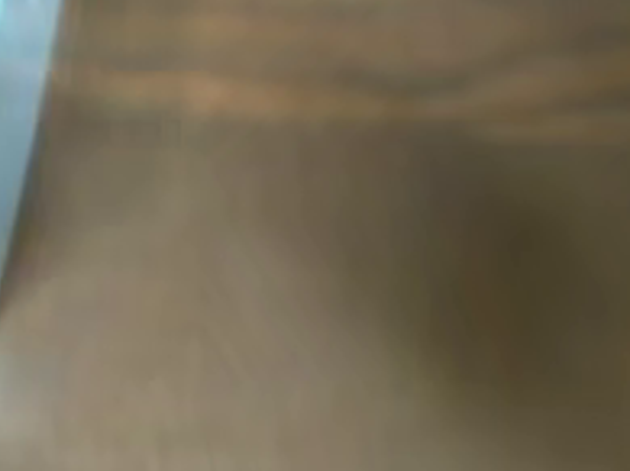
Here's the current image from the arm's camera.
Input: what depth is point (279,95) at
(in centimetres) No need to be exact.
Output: ~38 centimetres
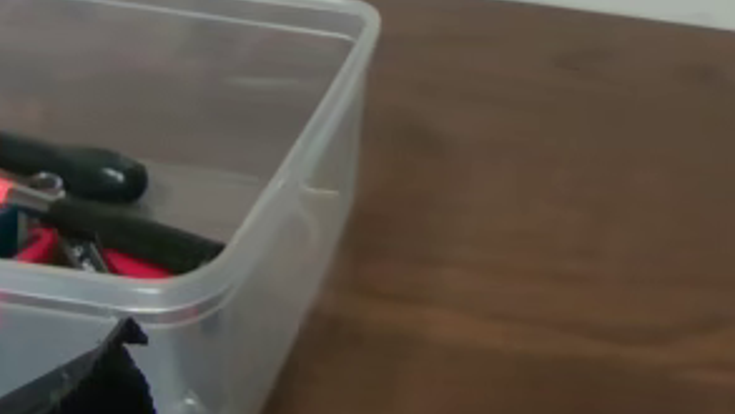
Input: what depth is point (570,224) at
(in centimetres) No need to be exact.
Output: ~39 centimetres
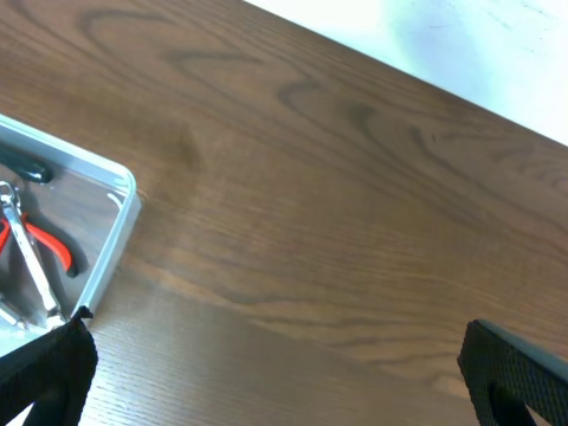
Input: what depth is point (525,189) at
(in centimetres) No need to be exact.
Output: ~50 centimetres
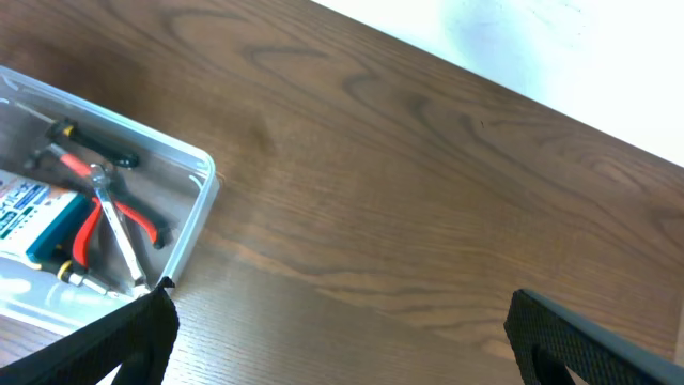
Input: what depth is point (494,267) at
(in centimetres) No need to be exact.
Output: ~45 centimetres
